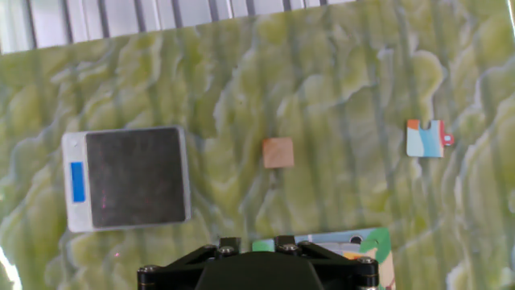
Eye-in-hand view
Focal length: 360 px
the cube broader than 0.52 inches
Reply YES or NO.

YES

Give me the range from the camera to the cube.

15.3 inches

